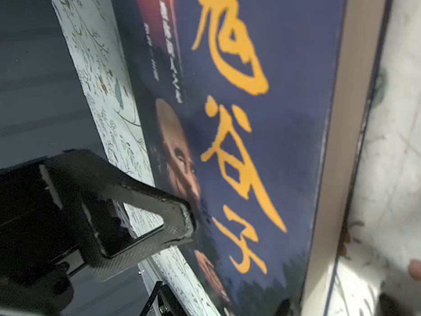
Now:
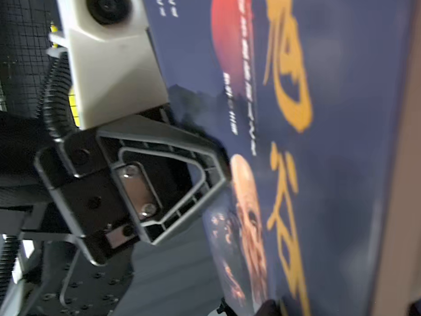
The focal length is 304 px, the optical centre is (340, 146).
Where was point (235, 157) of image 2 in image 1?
moved
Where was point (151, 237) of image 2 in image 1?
moved
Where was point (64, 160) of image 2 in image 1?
moved
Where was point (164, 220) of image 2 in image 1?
moved
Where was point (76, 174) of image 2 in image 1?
moved
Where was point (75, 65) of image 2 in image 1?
moved
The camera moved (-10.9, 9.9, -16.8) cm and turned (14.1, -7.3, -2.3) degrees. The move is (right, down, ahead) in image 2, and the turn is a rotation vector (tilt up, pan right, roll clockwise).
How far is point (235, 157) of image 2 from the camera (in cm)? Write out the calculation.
Match in image 1: it moved, so can't triangulate
Depth ≈ 11.4 cm
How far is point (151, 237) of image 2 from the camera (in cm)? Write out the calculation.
Match in image 1: it moved, so can't triangulate
Depth ≈ 16.0 cm
